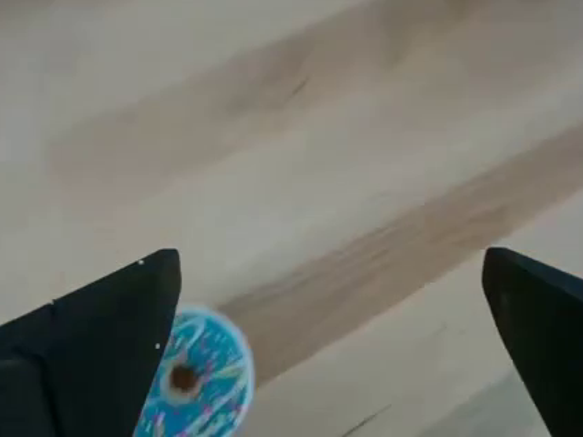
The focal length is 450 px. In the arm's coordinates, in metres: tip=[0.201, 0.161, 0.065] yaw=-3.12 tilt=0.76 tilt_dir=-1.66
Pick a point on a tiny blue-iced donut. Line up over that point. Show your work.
Tiny blue-iced donut: at (199, 400)
Going straight down, the gripper lands at: (305, 312)
Gap right in the image ~ -0.036 m
Gap up in the image ~ -0.030 m
Image right, in the arm's axes = (cos(yaw), sin(yaw)) = (cos(-3.12), sin(-3.12)) = (-1.000, -0.022)
Image up, in the arm's axes = (-sin(yaw), cos(yaw)) = (0.022, -1.000)
Move = gap right * image right + gap up * image up = -0.036 * (-1.000, -0.022) + (-0.030) * (0.022, -1.000) = (0.035, 0.031) m
Target = tip + move = (0.201, 0.161) + (0.035, 0.031) = (0.236, 0.192) m
Distance to move = sqrt(0.035**2 + 0.031**2) = 0.047 m
Lined up to begin with (within 0.02 m)? 0.047 >= 0.02, so no
